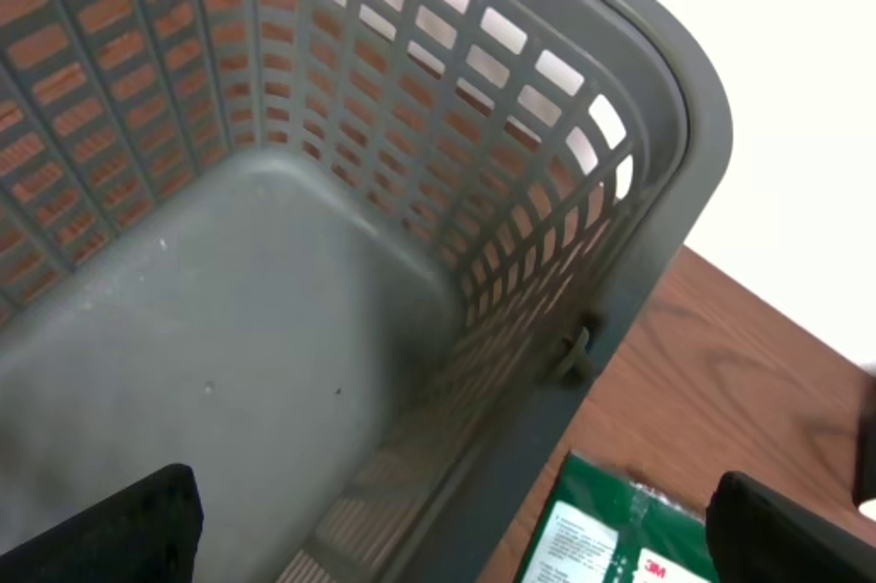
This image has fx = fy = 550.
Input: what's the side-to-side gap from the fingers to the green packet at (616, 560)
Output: 117 mm to the right
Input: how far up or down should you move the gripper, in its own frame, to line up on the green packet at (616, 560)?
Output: 270 mm down
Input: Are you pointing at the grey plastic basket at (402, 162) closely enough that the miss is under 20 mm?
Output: no
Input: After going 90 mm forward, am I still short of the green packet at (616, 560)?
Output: yes
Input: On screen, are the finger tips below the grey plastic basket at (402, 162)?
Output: yes
